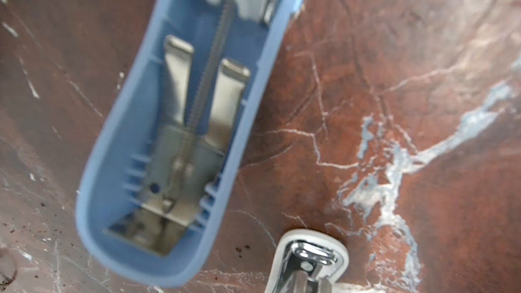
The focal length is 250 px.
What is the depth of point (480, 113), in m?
0.062
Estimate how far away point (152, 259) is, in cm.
5.4
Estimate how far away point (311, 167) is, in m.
0.083
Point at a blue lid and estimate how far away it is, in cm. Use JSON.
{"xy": [109, 183], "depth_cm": 5.3}
